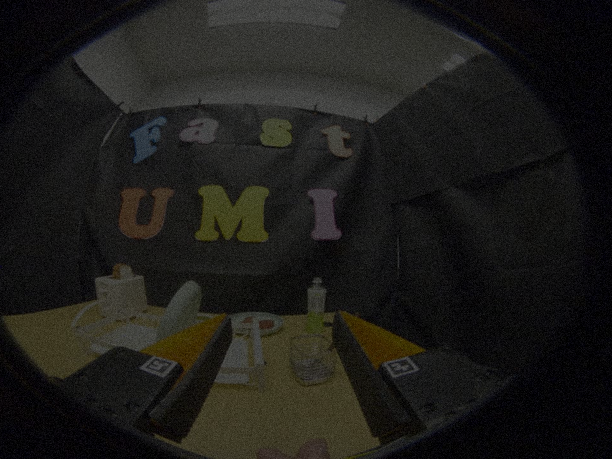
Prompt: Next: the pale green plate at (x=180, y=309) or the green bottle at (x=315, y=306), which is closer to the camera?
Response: the pale green plate

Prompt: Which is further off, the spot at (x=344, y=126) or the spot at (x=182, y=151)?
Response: the spot at (x=344, y=126)

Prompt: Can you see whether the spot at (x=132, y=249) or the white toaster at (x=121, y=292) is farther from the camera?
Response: the spot at (x=132, y=249)

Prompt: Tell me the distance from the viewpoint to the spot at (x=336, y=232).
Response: 1.04 m

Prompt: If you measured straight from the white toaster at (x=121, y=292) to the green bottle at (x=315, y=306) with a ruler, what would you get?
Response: 0.65 m

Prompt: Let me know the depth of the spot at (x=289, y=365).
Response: 0.37 m

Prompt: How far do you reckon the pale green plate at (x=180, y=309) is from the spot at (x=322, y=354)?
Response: 0.27 m

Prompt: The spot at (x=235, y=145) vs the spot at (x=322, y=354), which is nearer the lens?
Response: the spot at (x=322, y=354)

